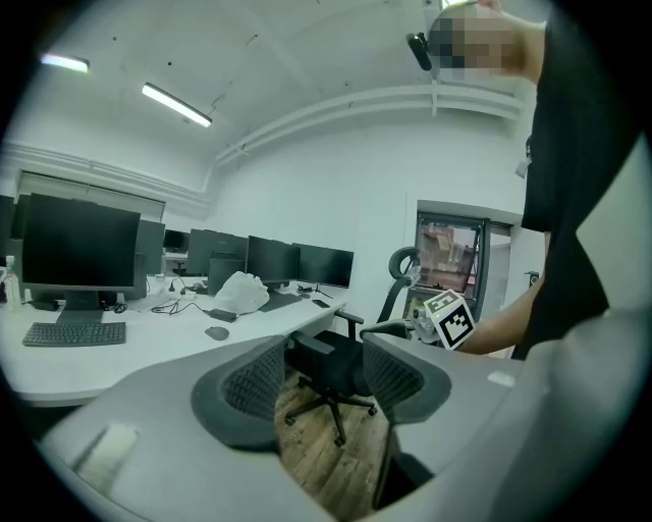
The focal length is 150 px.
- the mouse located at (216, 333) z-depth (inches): 18.8
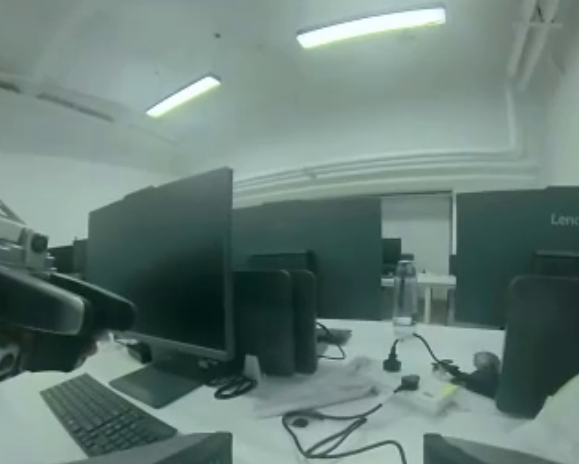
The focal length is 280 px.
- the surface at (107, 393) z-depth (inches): 18.8
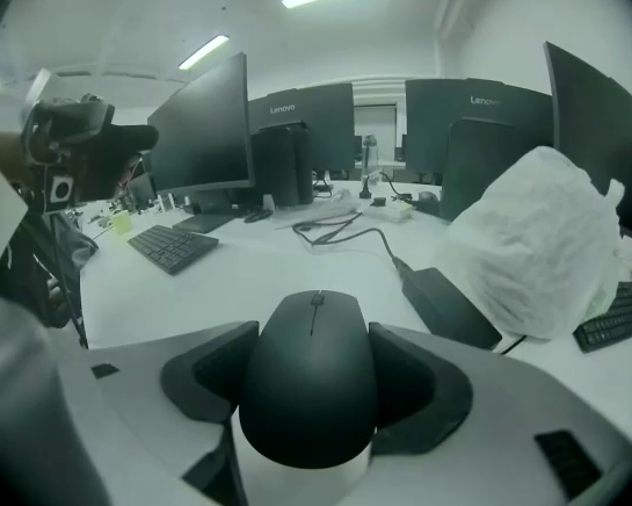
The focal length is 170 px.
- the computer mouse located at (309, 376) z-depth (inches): 3.1
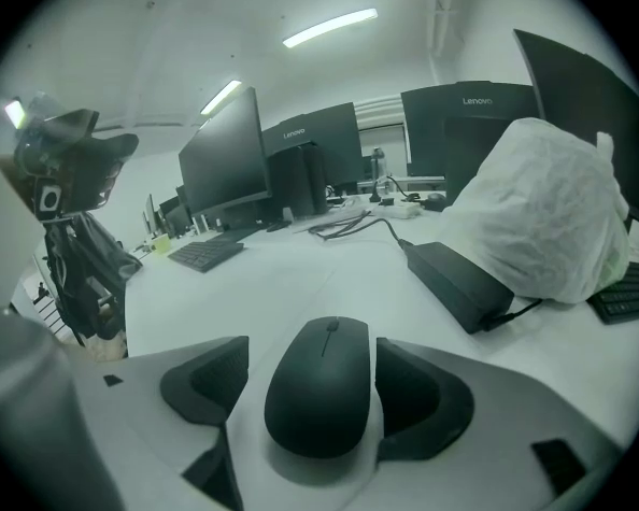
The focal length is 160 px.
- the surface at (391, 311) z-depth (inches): 6.0
